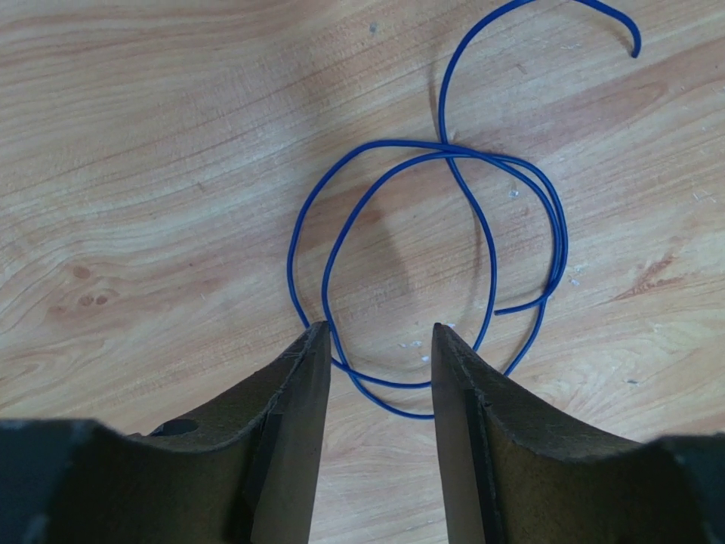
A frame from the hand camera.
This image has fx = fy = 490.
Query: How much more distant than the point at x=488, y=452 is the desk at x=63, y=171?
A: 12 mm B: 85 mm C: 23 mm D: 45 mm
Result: B: 85 mm
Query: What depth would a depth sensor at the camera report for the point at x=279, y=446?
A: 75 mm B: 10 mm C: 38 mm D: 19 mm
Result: A: 75 mm
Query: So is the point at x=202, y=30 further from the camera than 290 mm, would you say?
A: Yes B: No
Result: B: No
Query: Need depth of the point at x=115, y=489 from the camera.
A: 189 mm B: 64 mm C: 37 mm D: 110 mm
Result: C: 37 mm
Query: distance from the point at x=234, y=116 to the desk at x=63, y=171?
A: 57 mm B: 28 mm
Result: A: 57 mm
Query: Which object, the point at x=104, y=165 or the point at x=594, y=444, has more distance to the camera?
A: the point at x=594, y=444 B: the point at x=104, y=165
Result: B: the point at x=104, y=165
